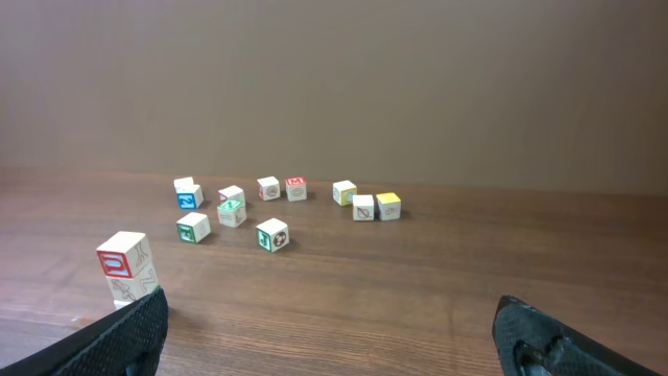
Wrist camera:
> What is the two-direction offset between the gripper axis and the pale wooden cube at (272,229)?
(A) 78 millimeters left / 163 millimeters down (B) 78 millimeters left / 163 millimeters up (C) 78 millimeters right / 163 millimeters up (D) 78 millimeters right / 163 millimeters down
A
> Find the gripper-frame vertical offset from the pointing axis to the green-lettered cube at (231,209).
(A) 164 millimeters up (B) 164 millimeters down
B
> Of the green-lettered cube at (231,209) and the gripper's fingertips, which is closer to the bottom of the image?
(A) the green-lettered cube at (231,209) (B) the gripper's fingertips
B
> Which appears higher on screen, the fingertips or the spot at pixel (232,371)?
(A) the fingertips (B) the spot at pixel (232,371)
A
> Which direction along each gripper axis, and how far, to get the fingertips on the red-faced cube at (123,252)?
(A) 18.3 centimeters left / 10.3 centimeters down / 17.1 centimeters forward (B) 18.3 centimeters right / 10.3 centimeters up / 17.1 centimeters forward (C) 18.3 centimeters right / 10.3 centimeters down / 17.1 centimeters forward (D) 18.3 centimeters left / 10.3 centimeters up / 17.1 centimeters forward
A
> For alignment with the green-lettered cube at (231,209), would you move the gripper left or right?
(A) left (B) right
A
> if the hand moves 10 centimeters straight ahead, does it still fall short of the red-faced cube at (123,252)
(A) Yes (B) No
A
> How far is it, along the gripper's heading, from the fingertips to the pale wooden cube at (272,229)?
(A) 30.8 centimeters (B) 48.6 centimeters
A
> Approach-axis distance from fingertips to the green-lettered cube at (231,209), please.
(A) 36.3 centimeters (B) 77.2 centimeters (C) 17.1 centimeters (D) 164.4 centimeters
A
